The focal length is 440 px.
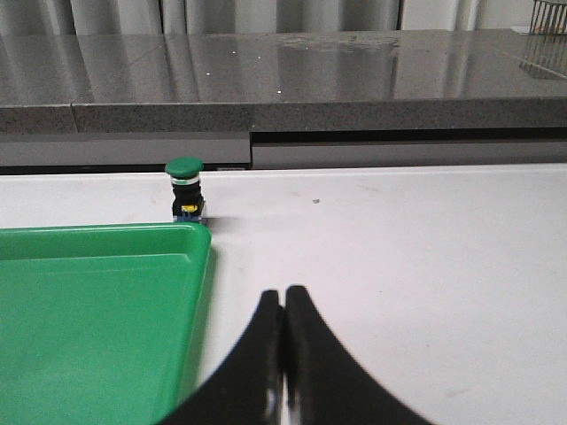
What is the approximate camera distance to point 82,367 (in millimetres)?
312

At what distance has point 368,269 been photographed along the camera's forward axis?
0.408m

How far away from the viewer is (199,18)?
1.041 metres

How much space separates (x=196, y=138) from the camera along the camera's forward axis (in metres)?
0.587

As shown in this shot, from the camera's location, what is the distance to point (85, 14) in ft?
3.410

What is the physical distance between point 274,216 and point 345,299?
152mm

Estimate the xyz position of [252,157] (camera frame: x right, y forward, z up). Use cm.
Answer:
(-4.0, 60.6, 6.3)

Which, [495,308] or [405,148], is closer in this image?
[495,308]

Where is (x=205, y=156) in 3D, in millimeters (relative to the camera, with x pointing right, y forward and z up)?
(-104, 601, 63)

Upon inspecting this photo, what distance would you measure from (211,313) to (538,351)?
249 mm

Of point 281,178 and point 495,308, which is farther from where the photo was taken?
point 281,178

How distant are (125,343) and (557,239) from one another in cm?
42.1

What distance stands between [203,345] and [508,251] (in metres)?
0.305

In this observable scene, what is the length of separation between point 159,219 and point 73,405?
0.775 ft

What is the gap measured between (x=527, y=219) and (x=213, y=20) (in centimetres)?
85.2

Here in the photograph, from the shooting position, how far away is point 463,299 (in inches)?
14.63

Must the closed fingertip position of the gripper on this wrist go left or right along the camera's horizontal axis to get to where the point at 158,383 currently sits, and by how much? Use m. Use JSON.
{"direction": "left", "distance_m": 0.086}

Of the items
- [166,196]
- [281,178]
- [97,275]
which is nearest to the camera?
[97,275]

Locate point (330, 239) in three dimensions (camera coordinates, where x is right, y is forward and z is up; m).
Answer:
(0.051, 0.453, -0.039)

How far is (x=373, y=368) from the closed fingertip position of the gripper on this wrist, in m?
0.221

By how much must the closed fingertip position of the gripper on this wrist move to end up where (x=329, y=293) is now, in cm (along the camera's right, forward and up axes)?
(3.9, 26.3, -4.7)

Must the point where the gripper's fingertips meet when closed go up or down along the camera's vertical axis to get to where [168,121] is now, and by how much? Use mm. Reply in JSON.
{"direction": "up", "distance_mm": 135}

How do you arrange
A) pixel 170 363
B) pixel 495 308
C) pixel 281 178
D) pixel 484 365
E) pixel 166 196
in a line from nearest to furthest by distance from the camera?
pixel 170 363 → pixel 484 365 → pixel 495 308 → pixel 166 196 → pixel 281 178

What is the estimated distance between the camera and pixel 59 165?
599 mm

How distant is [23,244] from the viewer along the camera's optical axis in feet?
1.385

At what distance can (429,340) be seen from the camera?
0.333m

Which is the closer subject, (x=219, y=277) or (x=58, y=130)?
(x=219, y=277)
